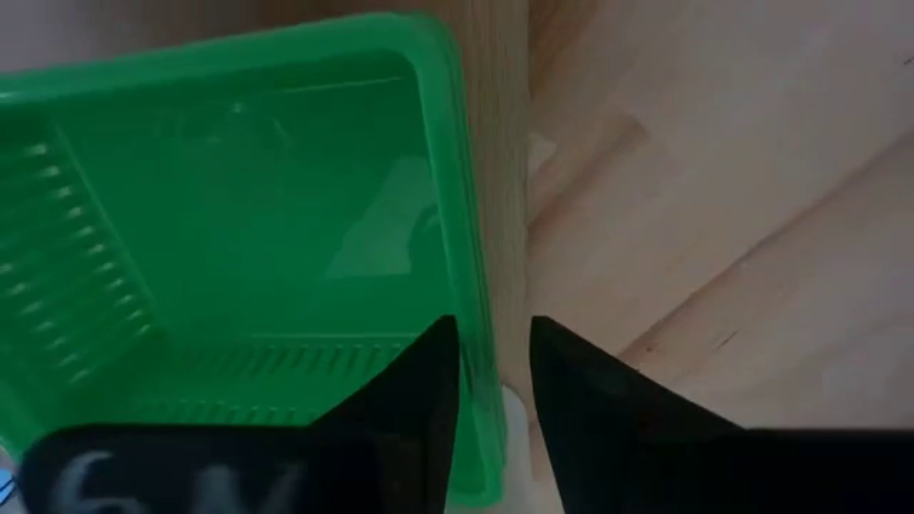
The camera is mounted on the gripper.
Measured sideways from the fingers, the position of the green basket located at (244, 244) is 9.9 centimetres left.
